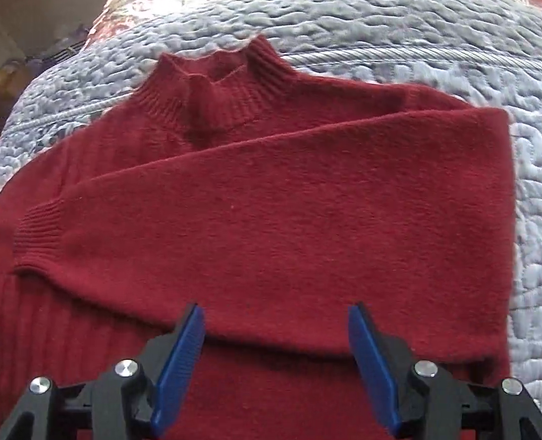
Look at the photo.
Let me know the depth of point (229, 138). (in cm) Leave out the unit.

24.0

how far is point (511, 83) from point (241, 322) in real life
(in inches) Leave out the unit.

11.3

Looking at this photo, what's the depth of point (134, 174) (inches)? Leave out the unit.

9.7

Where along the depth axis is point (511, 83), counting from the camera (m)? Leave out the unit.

0.184

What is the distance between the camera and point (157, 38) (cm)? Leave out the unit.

30.2

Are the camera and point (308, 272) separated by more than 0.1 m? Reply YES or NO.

YES

